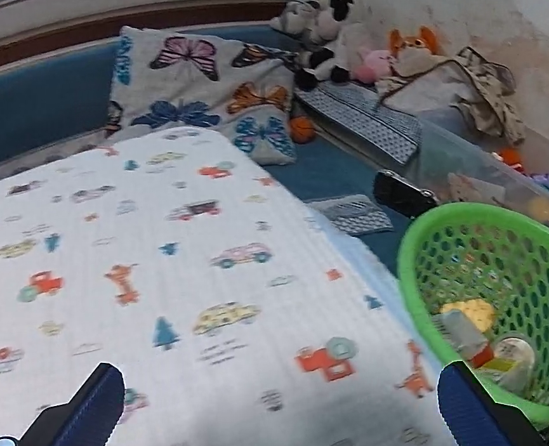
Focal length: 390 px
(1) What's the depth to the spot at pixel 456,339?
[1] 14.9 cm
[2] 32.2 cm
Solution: 2
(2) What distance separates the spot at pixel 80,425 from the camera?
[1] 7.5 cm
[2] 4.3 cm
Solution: 1
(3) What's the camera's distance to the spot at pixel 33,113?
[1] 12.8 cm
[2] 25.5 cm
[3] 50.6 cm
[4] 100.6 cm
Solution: 4
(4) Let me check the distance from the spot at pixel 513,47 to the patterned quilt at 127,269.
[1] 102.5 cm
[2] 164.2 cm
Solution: 1
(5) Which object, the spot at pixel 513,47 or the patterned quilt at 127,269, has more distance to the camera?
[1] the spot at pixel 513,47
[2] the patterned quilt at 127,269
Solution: 1
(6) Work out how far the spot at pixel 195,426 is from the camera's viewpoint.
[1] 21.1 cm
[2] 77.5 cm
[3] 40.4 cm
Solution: 1
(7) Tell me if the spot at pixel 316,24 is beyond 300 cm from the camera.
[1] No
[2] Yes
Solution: 1
